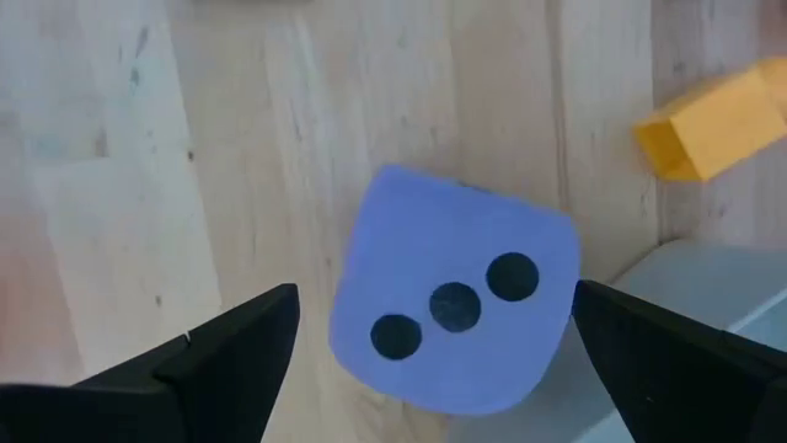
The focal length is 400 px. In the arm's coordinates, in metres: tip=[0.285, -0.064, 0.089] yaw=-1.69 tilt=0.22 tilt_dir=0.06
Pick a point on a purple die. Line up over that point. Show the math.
Purple die: pixel (454, 305)
Where the gripper would land: (430, 276)
Offset right in the picture: about 0.008 m
Offset up in the picture: about -0.009 m
Picture right, in the arm's axes = (cos(yaw), sin(yaw)) = (cos(-1.69), sin(-1.69)) = (-0.119, -0.993)
Picture up, in the arm's axes = (-sin(yaw), cos(yaw)) = (0.993, -0.119)
Move = offset right * picture right + offset up * picture up = 0.008 * (-0.119, -0.993) + (-0.009) * (0.993, -0.119) = (-0.010, -0.007) m
New position = tip + move = (0.285, -0.064) + (-0.010, -0.007) = (0.275, -0.071) m
Length of the move = sqrt((-0.010)^2 + (-0.007)^2) = 0.012 m
Lined up already (within 0.02 m)? 0.012 < 0.02, so yes
